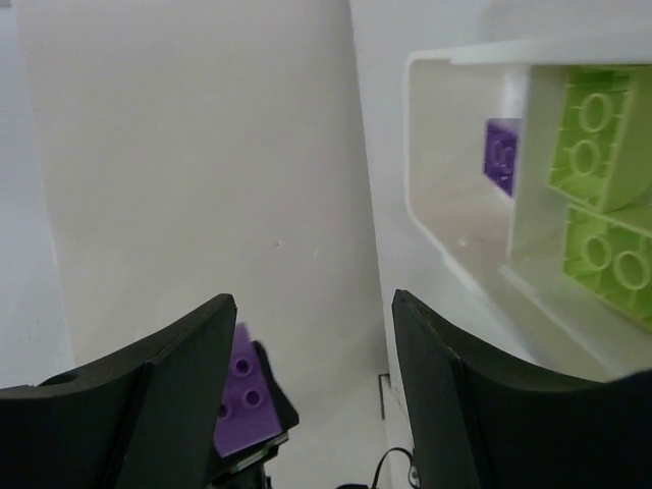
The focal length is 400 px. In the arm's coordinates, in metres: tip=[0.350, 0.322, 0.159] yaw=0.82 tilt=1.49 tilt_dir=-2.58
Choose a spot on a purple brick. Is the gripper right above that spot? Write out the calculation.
Purple brick: at (248, 420)
Where the gripper would land: (582, 280)
Gap right in the image ~ -0.013 m
Gap up in the image ~ -0.094 m
Image right, in the arm's axes = (cos(yaw), sin(yaw)) = (cos(0.82), sin(0.82)) = (0.682, 0.731)
Image up, in the arm's axes = (-sin(yaw), cos(yaw)) = (-0.731, 0.682)
Move = gap right * image right + gap up * image up = -0.013 * (0.682, 0.731) + (-0.094) * (-0.731, 0.682) = (0.060, -0.074) m
Goal = tip + move = (0.350, 0.322) + (0.060, -0.074) = (0.410, 0.248) m
Length of the move = sqrt(0.060**2 + (-0.074)**2) = 0.095 m
Lined up (within 0.02 m)? 0.095 >= 0.02, so no
